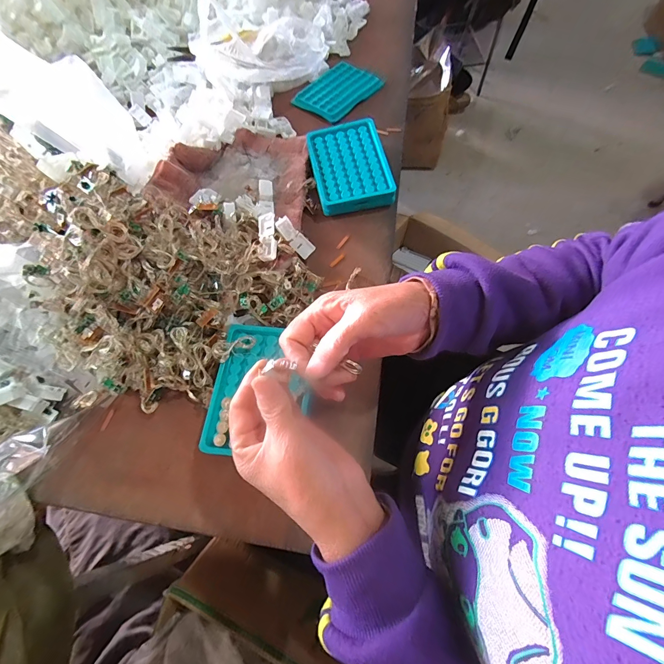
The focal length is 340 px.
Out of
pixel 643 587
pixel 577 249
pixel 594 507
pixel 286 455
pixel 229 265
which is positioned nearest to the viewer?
pixel 643 587

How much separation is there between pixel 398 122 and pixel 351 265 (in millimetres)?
293

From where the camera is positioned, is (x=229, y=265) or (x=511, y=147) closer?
(x=229, y=265)

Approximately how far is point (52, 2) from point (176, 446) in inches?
30.23

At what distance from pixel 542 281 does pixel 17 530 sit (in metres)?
0.515

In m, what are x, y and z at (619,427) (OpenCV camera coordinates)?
(0.144, 0.048, 0.170)

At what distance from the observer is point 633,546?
0.148 m

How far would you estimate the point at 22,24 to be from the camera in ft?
1.873

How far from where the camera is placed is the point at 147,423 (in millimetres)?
352

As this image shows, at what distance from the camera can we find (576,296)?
284 mm

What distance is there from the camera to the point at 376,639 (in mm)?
203

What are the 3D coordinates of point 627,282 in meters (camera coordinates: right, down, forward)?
(0.195, -0.032, 0.225)

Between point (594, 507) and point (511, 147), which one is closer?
point (594, 507)

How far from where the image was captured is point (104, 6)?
1.982 feet

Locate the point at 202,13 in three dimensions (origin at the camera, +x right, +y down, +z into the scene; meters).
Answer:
(-0.170, -0.417, 0.446)

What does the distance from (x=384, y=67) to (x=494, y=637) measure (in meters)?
0.738

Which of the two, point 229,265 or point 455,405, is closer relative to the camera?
point 455,405

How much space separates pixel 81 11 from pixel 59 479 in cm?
78.3

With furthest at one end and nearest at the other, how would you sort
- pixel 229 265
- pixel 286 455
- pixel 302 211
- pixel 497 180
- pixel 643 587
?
pixel 497 180
pixel 302 211
pixel 229 265
pixel 286 455
pixel 643 587

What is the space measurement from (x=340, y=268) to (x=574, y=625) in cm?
35.7

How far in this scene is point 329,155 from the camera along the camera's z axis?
1.525ft

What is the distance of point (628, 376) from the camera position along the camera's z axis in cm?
17.4

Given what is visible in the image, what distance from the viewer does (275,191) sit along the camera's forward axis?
46.5 centimetres
